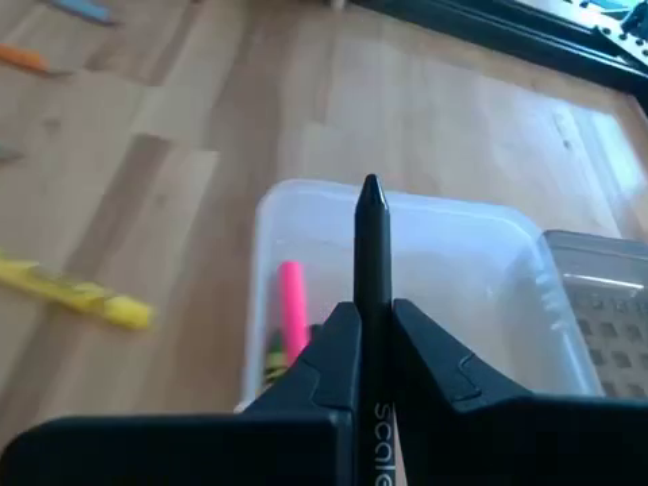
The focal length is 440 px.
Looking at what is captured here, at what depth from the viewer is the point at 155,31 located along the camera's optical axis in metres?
0.285

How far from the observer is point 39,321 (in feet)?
0.539

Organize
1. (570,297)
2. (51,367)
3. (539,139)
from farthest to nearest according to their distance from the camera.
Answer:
(539,139)
(570,297)
(51,367)

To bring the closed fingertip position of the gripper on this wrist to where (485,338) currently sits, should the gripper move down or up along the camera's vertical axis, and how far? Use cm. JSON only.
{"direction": "down", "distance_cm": 2.6}

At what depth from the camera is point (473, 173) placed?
11.30 inches

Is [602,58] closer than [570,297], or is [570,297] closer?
[570,297]

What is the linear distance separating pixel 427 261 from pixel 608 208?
0.171 m

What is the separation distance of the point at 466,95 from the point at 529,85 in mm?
81

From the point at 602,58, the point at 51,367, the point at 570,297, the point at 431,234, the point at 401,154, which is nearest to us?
the point at 51,367

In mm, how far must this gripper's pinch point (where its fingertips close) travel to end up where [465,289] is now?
129

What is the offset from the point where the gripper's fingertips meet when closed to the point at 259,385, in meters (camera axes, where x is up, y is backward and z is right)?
(-0.036, -0.061, -0.036)

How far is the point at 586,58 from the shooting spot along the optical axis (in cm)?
40.4

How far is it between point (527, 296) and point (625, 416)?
0.183 m

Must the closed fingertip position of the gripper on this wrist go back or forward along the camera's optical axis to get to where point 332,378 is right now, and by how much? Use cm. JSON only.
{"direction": "back", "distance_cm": 4.3}

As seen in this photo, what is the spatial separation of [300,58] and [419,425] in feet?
0.954

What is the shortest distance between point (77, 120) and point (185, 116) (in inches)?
2.14

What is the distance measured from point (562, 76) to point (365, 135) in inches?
10.00

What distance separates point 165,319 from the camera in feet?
0.583

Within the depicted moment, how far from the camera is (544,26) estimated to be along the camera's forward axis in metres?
0.426

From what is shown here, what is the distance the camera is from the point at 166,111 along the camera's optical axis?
24.5 centimetres

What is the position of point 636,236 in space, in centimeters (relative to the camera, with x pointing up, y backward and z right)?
(0.4, -29.7, 21.5)

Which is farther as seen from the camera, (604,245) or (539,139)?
(539,139)

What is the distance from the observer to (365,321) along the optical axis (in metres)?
0.093

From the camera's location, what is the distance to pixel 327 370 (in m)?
0.069

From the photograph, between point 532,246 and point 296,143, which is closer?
point 532,246

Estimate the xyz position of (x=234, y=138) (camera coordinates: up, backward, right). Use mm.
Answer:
(59, -247, -50)

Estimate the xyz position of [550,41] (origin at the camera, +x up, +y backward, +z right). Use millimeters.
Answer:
(187, -401, 209)
